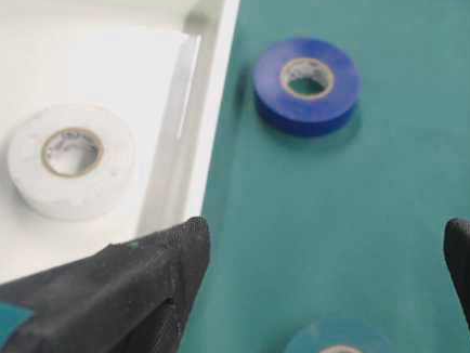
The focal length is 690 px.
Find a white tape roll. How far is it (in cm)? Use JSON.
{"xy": [72, 154], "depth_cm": 44.4}
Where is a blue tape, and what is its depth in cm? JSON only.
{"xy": [304, 116], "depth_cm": 46.4}
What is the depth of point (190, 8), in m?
0.51
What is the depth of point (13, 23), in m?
0.50
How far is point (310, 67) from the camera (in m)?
0.49
